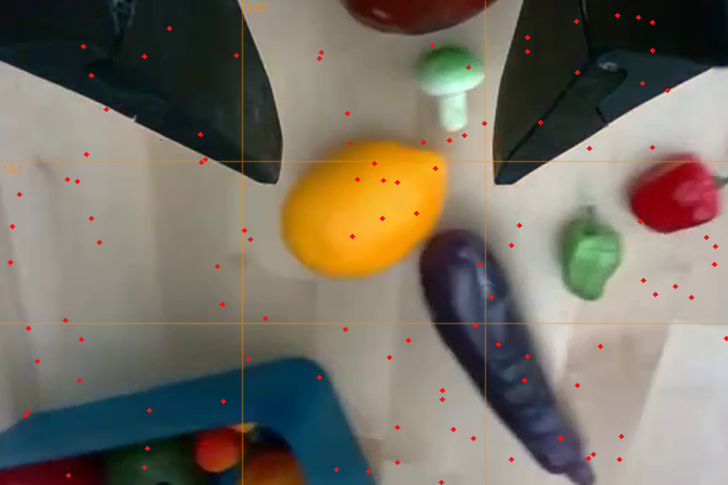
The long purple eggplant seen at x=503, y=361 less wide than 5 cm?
Yes

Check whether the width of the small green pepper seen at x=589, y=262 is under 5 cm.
Yes

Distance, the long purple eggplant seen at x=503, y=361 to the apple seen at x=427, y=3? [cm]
About 15.5 cm

